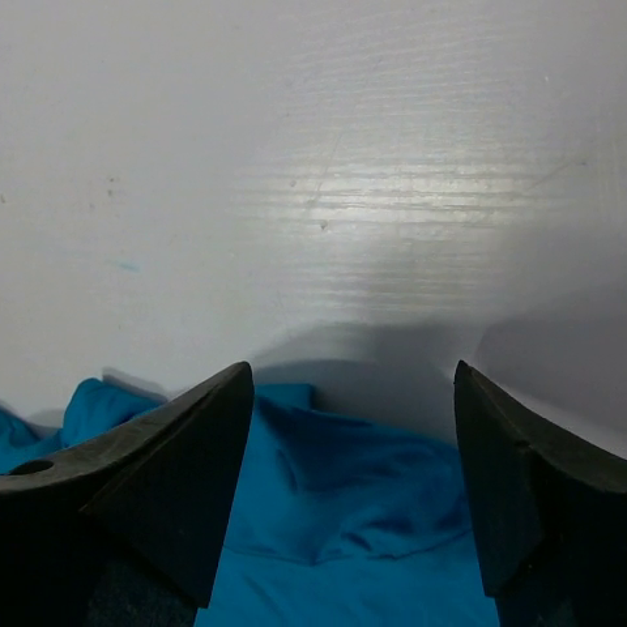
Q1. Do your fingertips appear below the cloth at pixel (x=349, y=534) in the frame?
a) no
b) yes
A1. a)

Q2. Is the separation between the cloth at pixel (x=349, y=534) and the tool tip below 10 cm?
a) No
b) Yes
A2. b)

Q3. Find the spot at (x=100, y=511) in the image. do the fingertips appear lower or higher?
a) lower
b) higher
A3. b)

